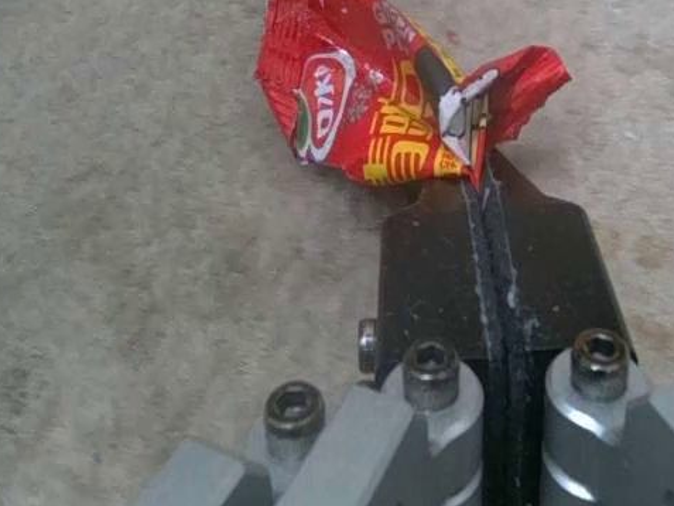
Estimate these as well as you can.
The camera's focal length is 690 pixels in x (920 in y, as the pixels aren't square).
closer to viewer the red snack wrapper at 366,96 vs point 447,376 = point 447,376
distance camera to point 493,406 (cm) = 9.7
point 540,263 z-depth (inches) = 4.1
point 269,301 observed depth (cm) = 13.0
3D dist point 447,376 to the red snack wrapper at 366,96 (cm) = 5.4
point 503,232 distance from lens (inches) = 4.4
